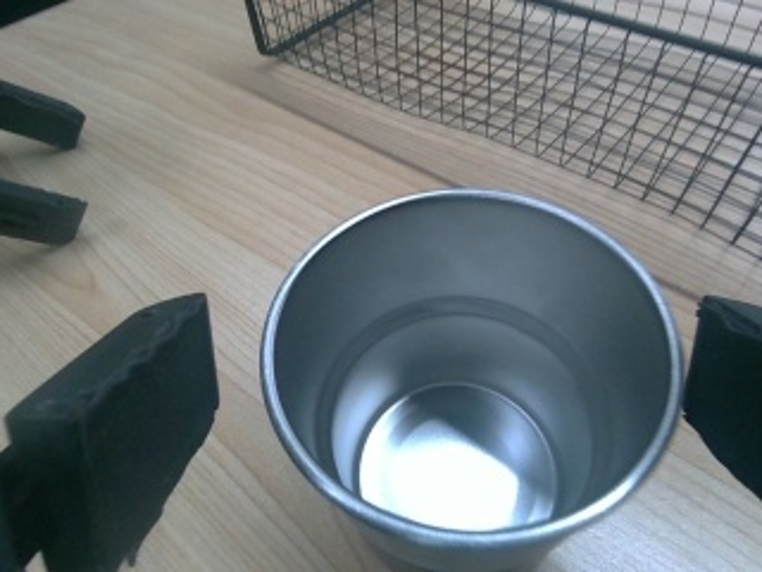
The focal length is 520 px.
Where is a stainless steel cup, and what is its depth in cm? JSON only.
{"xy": [472, 353], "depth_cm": 16.6}
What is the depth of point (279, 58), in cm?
33.8
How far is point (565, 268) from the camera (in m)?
0.126
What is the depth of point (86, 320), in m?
0.212
